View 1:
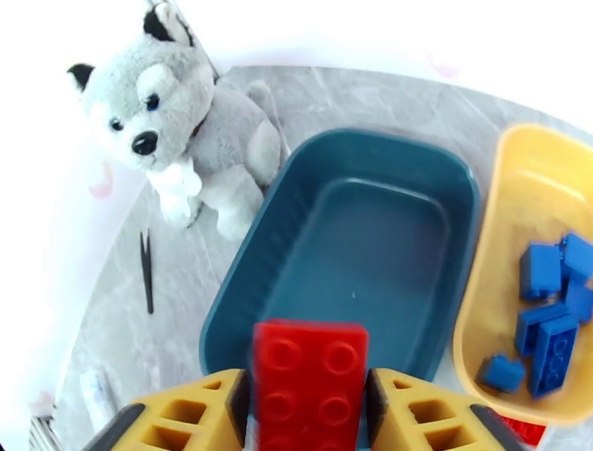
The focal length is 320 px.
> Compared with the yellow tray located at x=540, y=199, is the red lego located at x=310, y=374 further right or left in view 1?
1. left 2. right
1
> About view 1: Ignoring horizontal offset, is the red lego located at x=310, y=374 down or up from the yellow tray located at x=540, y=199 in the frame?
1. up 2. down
2
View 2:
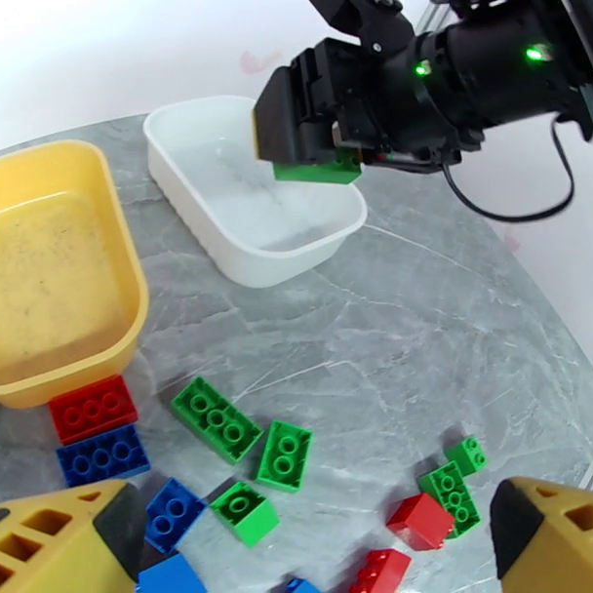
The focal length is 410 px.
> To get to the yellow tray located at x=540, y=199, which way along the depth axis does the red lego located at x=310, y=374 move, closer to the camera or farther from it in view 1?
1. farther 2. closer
1
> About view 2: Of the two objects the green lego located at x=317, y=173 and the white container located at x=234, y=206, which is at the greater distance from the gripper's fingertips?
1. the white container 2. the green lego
1
